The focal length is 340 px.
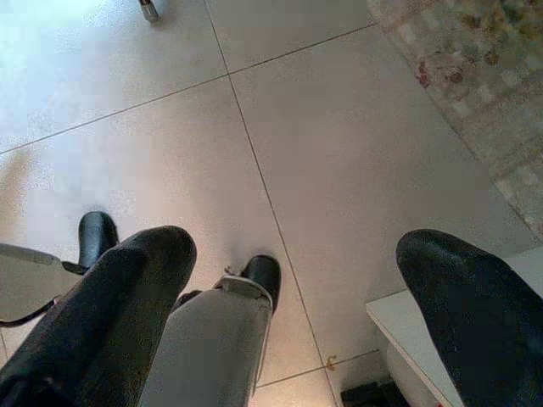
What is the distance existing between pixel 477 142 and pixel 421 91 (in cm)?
14.1

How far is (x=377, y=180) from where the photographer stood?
2.067ft

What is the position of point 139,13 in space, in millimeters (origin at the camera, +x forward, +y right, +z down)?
(651, -255, -358)

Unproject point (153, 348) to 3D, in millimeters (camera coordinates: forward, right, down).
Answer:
(80, -28, 34)

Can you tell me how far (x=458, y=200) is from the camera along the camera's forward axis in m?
0.633

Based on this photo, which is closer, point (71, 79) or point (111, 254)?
point (111, 254)

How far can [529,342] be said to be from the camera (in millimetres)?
60

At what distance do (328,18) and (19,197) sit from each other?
0.681 metres

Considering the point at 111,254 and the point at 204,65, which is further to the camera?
the point at 204,65

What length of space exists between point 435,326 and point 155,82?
0.668 meters

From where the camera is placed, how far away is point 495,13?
632 millimetres

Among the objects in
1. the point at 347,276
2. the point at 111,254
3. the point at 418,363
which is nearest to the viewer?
the point at 111,254

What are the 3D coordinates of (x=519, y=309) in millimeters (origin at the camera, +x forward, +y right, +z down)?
(62, 45, 20)

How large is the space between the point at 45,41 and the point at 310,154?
1.827 feet

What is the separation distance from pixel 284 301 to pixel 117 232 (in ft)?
1.117

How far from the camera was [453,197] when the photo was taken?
0.633 metres

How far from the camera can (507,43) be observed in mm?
632

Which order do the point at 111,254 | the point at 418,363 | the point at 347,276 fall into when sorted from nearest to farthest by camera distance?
the point at 111,254 → the point at 418,363 → the point at 347,276

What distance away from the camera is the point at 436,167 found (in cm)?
63.4

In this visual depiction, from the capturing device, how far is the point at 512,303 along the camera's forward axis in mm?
63

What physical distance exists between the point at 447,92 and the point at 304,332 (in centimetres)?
52.0

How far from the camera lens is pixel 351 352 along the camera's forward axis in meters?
0.628

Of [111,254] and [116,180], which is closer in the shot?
[111,254]
